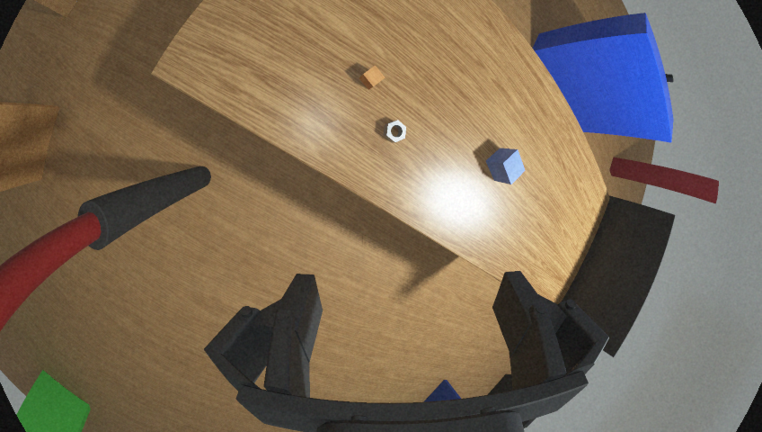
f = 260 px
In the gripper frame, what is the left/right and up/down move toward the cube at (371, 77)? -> Roughly 35 millimeters to the left and 98 millimeters up.
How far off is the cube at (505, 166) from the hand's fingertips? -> About 433 millimeters.
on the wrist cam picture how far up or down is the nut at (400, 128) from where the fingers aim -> Around 16 millimeters up, I think.
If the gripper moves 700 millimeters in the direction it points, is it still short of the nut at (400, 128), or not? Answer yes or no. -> No.
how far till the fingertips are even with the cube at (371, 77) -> 333 millimeters more.
